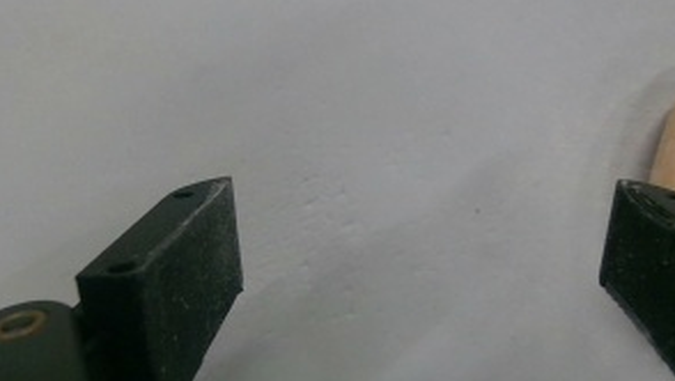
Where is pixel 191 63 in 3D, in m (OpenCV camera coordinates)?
(-0.043, -0.038, 0.156)

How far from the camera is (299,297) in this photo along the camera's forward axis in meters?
0.127

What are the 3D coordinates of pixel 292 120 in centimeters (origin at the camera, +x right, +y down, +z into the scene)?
(-1.3, -2.0, 14.8)

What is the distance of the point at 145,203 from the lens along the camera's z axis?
13.7 centimetres

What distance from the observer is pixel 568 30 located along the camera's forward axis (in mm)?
166

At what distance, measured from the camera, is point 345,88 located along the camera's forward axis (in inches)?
6.04

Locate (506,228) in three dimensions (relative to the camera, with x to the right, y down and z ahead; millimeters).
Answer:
(47, 11, 135)

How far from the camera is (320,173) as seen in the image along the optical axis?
14.1 centimetres

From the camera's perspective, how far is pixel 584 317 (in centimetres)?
12.4

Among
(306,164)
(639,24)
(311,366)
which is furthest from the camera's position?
(639,24)

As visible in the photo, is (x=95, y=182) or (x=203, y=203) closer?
(x=203, y=203)

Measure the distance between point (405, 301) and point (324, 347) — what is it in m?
0.023

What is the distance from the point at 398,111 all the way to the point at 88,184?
88 millimetres

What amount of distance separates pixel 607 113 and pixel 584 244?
0.047 meters

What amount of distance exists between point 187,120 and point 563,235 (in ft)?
0.367

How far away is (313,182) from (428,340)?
0.053m

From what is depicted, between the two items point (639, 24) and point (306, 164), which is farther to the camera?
point (639, 24)

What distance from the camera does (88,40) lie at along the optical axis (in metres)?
0.159

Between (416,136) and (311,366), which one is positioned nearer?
(311,366)

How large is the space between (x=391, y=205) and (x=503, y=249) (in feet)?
0.109

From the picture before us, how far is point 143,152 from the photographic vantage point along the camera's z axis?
14.3 cm

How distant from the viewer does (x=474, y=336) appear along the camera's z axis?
0.122 meters

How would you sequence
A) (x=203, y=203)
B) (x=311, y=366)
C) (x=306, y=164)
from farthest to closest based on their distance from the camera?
(x=306, y=164) > (x=311, y=366) > (x=203, y=203)
